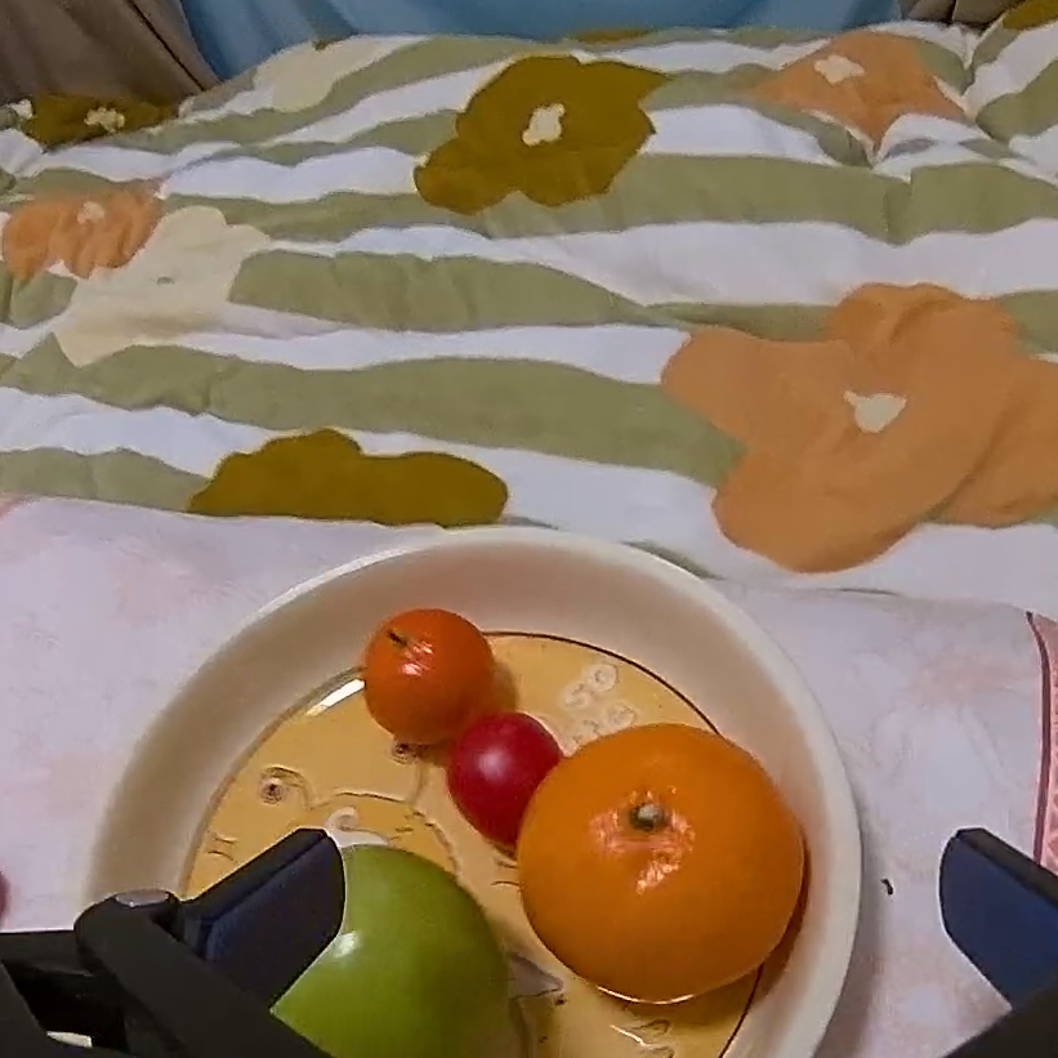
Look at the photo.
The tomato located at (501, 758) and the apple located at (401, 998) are 7.0 centimeters apart.
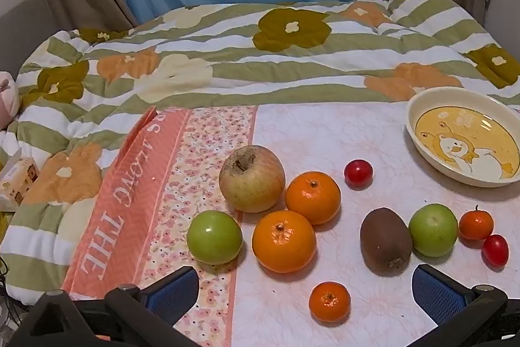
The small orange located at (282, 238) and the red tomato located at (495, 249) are 22.4 centimeters apart.
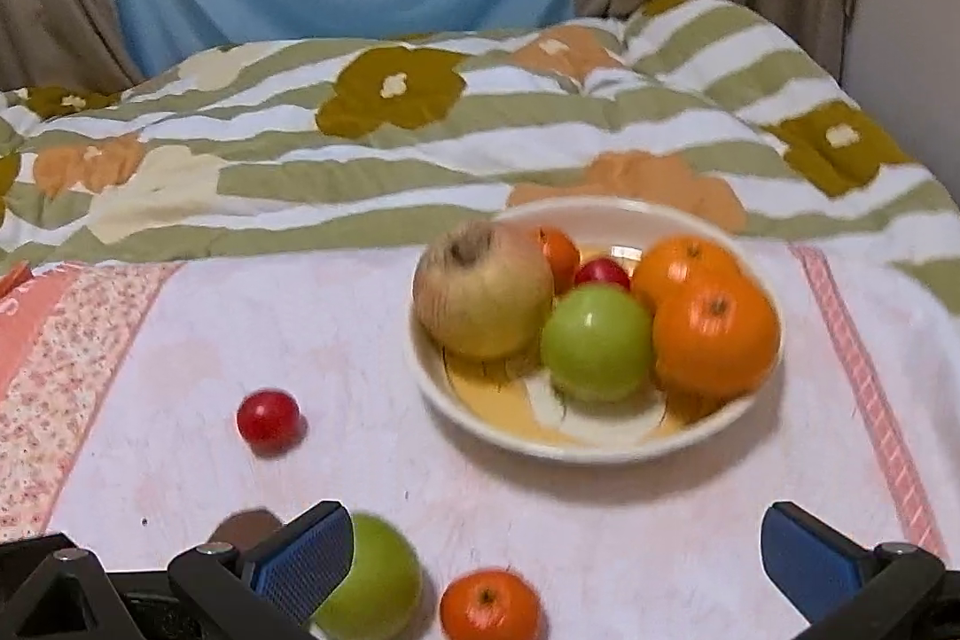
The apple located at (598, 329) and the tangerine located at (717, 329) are 5.8 centimeters apart.
